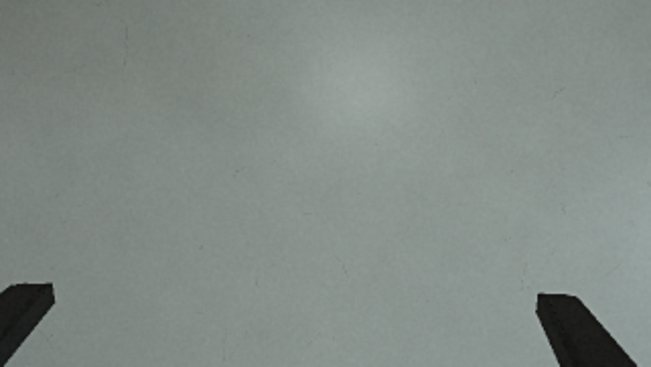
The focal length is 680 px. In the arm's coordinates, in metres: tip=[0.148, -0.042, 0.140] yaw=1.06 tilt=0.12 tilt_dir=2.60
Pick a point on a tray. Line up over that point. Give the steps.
Tray: pixel (380, 193)
Where the gripper would land: (316, 202)
Offset right in the picture ≈ 0.019 m
Offset up in the picture ≈ 0.004 m
Picture right, in the arm's axes = (cos(yaw), sin(yaw)) = (cos(1.06), sin(1.06)) = (0.489, 0.872)
Picture up, in the arm's axes = (-sin(yaw), cos(yaw)) = (-0.872, 0.489)
Move = offset right · picture right + offset up · picture up = 0.019 · (0.489, 0.872) + 0.004 · (-0.872, 0.489) = (0.006, 0.019) m
Goal = tip + move = (0.148, -0.042) + (0.006, 0.019) = (0.154, -0.023) m
Length of the move = √(0.006² + 0.019²) = 0.01992 m
Lined up already (within 0.02 m)? 0.01992 < 0.02, so yes
